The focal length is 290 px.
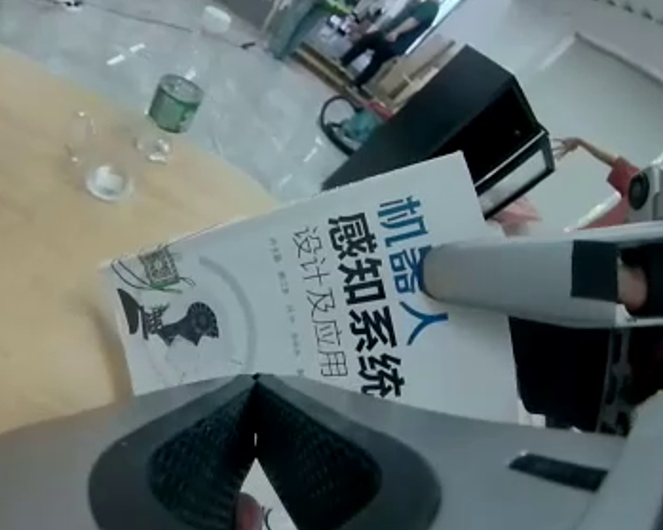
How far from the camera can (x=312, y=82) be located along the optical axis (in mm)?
2746

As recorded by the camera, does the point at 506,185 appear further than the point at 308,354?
Yes

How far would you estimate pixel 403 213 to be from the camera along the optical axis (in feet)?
0.440

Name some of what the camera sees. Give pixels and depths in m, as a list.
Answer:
- book [314,283]: 0.146 m

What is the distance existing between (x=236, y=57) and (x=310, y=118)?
0.788m

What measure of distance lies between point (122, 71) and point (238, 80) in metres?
0.869

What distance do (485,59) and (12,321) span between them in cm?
152.9

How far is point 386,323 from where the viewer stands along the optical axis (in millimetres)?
140

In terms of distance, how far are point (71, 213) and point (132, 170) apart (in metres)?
0.111

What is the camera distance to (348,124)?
7.627ft

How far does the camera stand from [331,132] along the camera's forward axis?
2.174m

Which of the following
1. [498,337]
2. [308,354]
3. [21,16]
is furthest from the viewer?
[21,16]

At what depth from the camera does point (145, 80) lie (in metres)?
1.026

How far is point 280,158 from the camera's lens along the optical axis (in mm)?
1491

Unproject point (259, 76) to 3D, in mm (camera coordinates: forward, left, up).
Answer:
(1910, 507, 1472)

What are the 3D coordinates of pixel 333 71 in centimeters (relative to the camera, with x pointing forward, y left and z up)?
(322.4, -12.7, 244.6)

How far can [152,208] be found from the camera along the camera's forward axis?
309 millimetres
